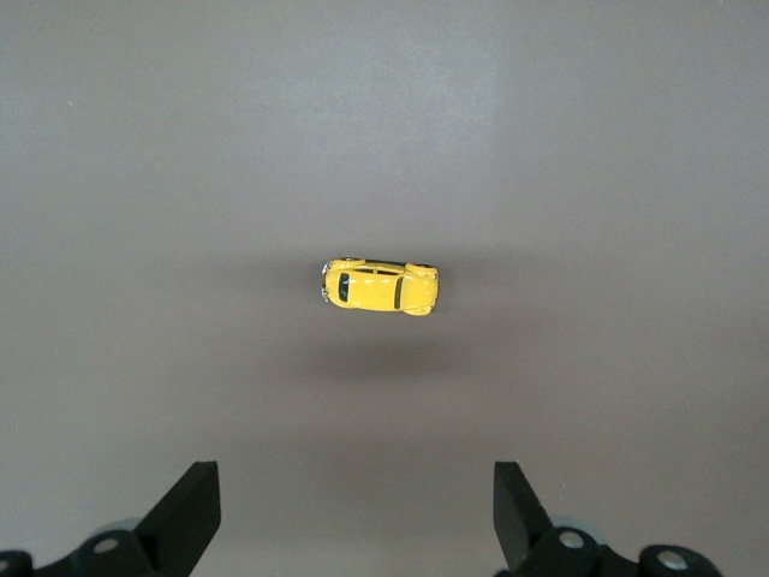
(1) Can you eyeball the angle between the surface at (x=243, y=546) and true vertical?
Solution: Around 90 deg.
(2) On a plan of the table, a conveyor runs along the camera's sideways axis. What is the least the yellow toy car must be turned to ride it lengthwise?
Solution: Around 6 deg.
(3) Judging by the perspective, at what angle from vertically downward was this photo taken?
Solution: Around 13 deg.
